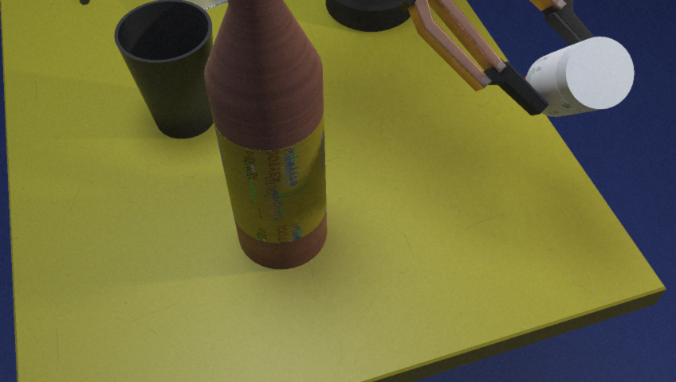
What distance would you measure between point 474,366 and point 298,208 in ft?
2.52

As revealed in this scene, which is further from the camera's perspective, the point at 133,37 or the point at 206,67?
the point at 133,37

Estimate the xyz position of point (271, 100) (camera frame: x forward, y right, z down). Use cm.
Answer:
(42.0, -4.0, -5.5)

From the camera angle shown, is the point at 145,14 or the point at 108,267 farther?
the point at 145,14

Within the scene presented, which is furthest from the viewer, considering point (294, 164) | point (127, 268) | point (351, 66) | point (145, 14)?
point (351, 66)

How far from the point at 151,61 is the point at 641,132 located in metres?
1.23

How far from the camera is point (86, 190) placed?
2.038 feet

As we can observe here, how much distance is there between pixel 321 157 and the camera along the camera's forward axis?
0.50m

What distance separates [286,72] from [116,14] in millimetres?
432

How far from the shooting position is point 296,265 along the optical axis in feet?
1.87

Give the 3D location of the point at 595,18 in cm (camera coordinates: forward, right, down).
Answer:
(172.9, 64.0, -43.0)

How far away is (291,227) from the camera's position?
0.53m

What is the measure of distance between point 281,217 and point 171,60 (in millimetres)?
167

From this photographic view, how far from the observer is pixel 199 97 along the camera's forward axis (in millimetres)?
620

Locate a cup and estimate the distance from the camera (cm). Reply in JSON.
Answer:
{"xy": [172, 78], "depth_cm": 58.4}

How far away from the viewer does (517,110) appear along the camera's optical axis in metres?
0.68

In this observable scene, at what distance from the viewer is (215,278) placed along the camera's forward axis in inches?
22.28

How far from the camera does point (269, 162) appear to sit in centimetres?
46.1
